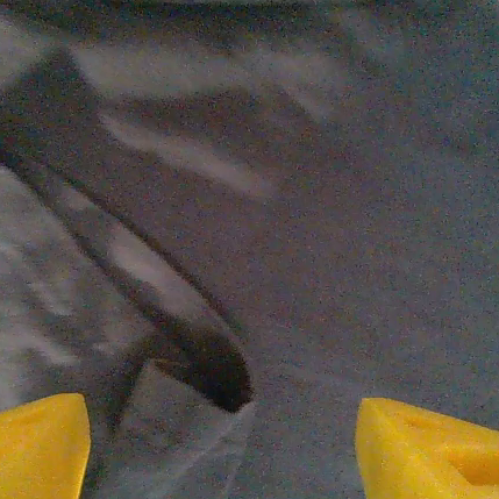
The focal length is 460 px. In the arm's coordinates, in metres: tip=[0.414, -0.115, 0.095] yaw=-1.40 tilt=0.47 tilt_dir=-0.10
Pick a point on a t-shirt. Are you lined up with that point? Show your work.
T-shirt: pixel (334, 237)
Going straight down, the gripper lands at: (190, 336)
Offset right in the picture ~ 0.058 m
Offset up in the picture ~ 0.039 m
Picture right, in the arm's axes = (cos(yaw), sin(yaw)) = (cos(-1.40), sin(-1.40)) = (0.170, -0.985)
Picture up, in the arm's axes = (-sin(yaw), cos(yaw)) = (0.985, 0.170)
Move = offset right * picture right + offset up * picture up = 0.058 * (0.170, -0.985) + 0.039 * (0.985, 0.170) = (0.048, -0.051) m
New position = tip + move = (0.414, -0.115) + (0.048, -0.051) = (0.462, -0.166) m
Length of the move = sqrt(0.048**2 + (-0.051)**2) = 0.070 m
Lined up (within 0.02 m)? 0.070 >= 0.02, so no
